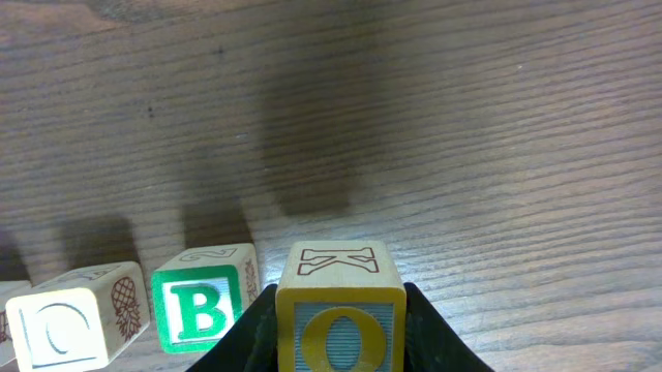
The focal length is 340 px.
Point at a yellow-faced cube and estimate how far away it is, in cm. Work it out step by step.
Pixel: (341, 296)
Opposite edges: (276, 306), (405, 305)
Span in the image = sqrt((405 - 276)^2 + (306 - 305)^2) = 129 px
True span: about 2.9 cm
Depth = focal length * true span / span in the image = 340 * 2.9 / 129 = 7.6 cm
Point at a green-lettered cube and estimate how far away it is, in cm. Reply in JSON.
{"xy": [205, 283], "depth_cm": 11.4}
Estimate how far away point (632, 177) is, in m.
0.148
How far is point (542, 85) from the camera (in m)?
0.143
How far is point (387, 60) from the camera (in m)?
0.140
